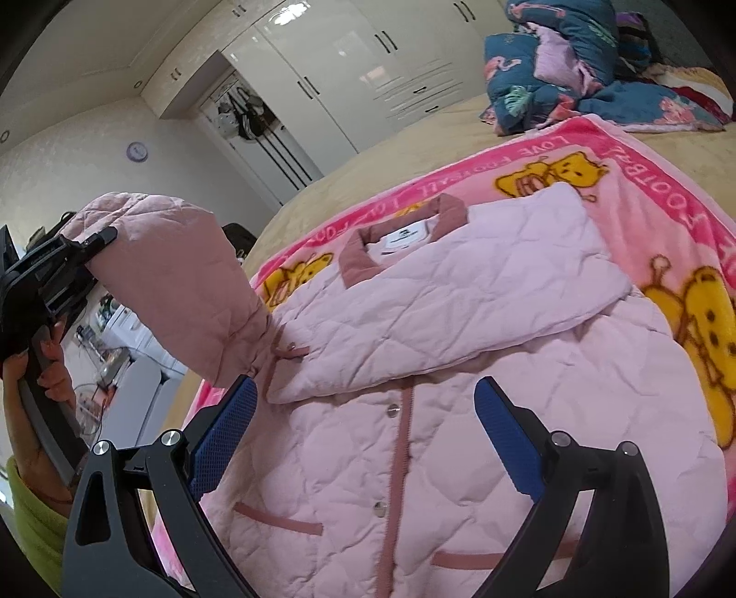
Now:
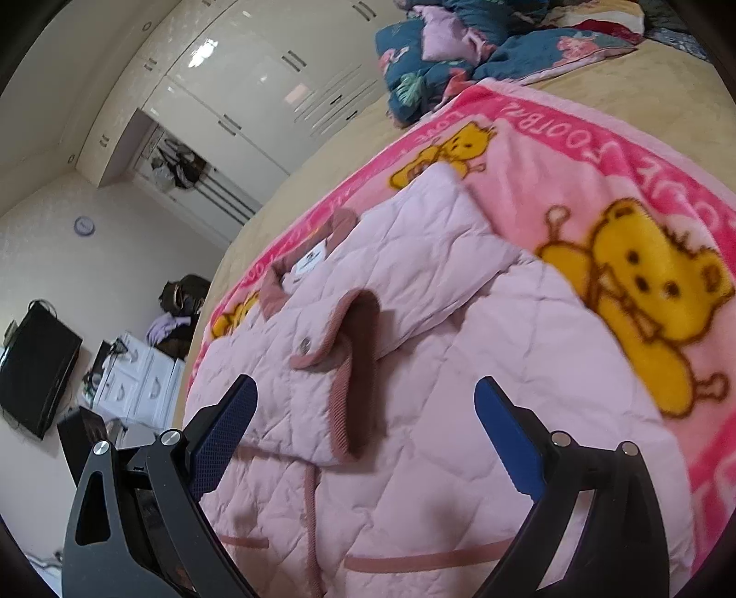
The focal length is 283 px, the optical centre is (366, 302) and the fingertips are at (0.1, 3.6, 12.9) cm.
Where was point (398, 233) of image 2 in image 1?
[533, 236]
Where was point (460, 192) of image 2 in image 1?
[588, 217]
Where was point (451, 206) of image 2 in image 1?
[582, 227]
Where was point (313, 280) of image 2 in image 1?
[422, 256]
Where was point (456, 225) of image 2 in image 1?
[588, 246]
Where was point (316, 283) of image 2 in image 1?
[427, 259]
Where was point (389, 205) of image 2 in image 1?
[519, 208]
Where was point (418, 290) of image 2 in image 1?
[554, 294]
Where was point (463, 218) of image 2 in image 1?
[593, 241]
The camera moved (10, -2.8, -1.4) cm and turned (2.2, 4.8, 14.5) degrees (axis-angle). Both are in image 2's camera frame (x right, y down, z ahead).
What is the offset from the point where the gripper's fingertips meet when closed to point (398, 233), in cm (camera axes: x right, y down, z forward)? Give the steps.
In image 1: (533, 236)
Lens distortion: too large to triangulate
Depth ≈ 29.6 cm
Right of the camera ≈ 3.4 cm
Down from the camera ≈ -7.4 cm
Offset = (right, down, depth) − fingertips = (3.4, -7.4, 29.6) − (0.1, 3.6, 12.9) = (3.3, -11.0, 16.7) cm
Between the fingers? no
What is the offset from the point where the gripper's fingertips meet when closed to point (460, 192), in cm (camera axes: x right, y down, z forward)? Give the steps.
In image 1: (588, 217)
Lens distortion: too large to triangulate
Depth ≈ 27.2 cm
Right of the camera ≈ 10.0 cm
Down from the camera ≈ -11.7 cm
Offset = (right, down, depth) − fingertips = (10.0, -11.7, 27.2) − (0.1, 3.6, 12.9) = (9.9, -15.3, 14.3) cm
Between the fingers? no
